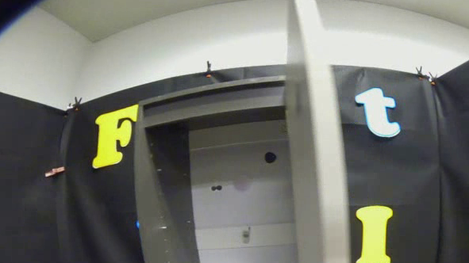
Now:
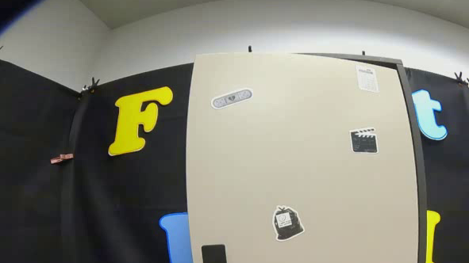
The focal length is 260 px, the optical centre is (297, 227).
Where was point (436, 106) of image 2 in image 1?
[389, 103]
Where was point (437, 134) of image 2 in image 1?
[388, 131]
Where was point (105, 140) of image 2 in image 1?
[90, 154]
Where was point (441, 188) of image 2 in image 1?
[393, 184]
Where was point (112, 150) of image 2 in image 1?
[95, 164]
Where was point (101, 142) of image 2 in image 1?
[86, 156]
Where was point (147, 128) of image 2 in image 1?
[123, 143]
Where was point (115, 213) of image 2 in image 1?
[101, 217]
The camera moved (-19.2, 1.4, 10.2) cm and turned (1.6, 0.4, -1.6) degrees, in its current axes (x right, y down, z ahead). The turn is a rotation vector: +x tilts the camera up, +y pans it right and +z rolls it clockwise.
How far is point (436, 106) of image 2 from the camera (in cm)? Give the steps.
Match in image 1: (389, 103)
Lens distortion: too large to triangulate
Depth ≈ 93.9 cm
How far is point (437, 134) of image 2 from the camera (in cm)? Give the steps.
Match in image 1: (388, 131)
Lens distortion: too large to triangulate
Depth ≈ 94.7 cm
